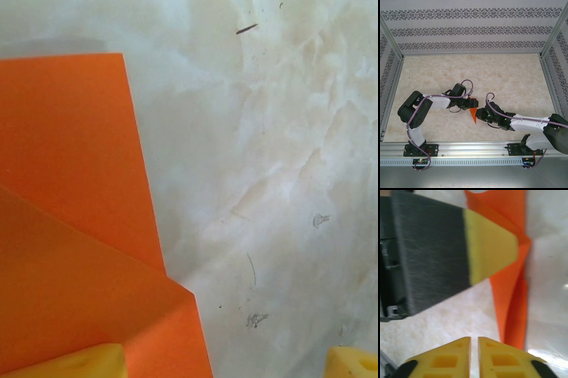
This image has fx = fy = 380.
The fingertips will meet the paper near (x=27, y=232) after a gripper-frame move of 4 centimetres left, 4 centimetres up and 0 centimetres back.
